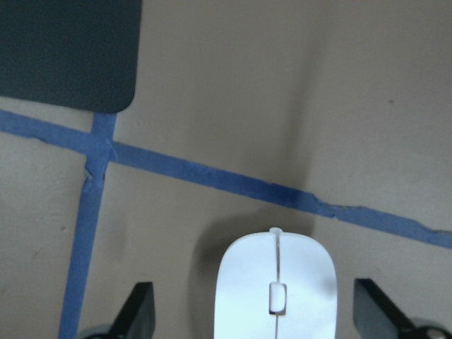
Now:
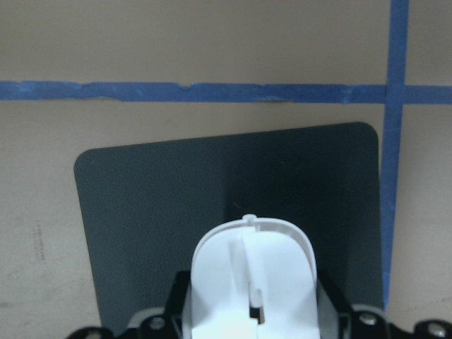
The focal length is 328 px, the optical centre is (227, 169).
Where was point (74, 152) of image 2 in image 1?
out of view
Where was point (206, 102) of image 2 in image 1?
out of view
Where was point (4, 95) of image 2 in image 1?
out of view
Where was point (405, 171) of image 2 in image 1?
out of view
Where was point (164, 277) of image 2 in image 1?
out of view
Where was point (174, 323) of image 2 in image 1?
on the gripper
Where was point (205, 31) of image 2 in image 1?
out of view
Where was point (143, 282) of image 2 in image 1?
out of view
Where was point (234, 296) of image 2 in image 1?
out of view
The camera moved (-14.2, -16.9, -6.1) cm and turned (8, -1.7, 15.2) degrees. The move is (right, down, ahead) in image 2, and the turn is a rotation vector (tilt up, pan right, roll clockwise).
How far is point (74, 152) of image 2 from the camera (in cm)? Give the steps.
Same point in image 1: out of view, so can't triangulate
Depth ≈ 17.4 cm
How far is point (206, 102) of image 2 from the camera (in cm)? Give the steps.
Same point in image 1: out of view, so can't triangulate
Depth ≈ 17.2 cm
